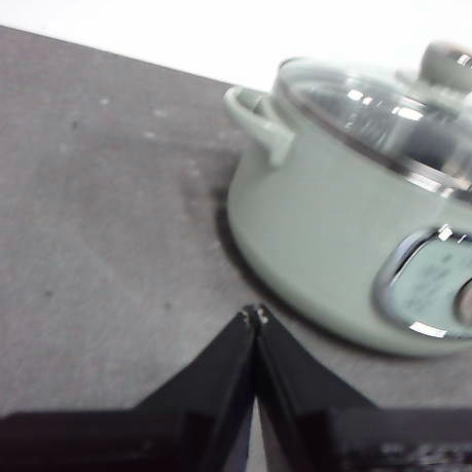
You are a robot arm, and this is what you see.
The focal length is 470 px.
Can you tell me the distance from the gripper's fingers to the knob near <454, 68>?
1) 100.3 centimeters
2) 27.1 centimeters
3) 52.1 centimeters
2
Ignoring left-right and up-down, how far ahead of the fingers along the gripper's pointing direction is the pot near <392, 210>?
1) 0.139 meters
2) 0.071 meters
1
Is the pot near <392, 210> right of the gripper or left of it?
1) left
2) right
2
